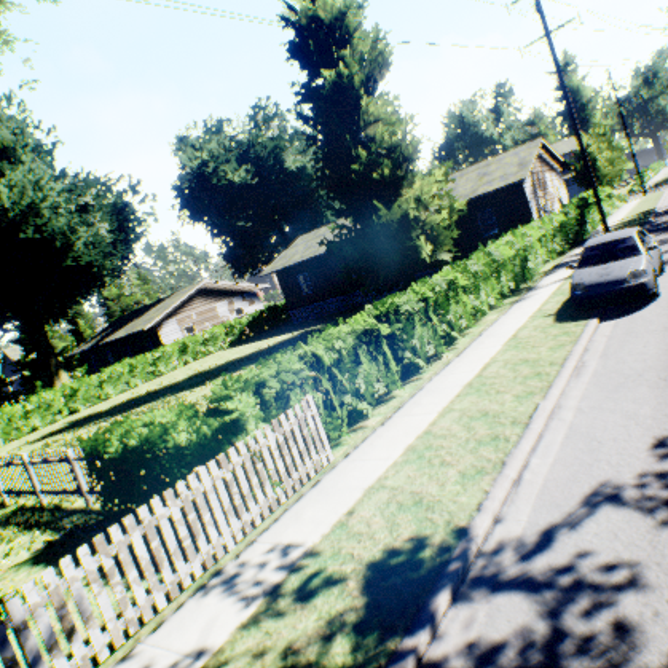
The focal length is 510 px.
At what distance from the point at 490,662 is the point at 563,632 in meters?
0.64

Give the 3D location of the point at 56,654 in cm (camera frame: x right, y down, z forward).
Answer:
(-289, 331, 563)

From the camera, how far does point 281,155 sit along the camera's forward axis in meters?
52.5

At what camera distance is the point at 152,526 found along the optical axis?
6635mm

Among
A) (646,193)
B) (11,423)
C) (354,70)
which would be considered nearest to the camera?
(354,70)

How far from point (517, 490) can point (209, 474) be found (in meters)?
4.40

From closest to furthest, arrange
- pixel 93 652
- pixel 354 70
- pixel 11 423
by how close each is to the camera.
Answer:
pixel 93 652, pixel 354 70, pixel 11 423

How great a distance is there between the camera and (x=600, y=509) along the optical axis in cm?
551

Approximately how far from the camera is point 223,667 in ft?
16.7

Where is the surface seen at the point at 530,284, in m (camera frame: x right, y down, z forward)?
(8.13, -2.11, 20.82)

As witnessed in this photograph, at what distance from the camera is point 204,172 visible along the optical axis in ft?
166

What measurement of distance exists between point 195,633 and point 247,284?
137 ft

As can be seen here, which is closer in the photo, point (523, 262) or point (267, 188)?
point (523, 262)

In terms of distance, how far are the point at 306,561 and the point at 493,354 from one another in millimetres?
7574

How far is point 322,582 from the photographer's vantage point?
583 centimetres

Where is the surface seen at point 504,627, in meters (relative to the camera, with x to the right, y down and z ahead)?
(1.46, 2.48, 4.48)

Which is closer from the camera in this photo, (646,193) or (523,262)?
(523,262)

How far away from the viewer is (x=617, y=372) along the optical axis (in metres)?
8.88

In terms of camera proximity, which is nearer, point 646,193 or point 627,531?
point 627,531

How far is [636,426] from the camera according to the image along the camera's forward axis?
688 cm

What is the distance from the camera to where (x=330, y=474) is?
8.69m

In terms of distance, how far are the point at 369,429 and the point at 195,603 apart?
465 cm

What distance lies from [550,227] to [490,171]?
23.9 ft
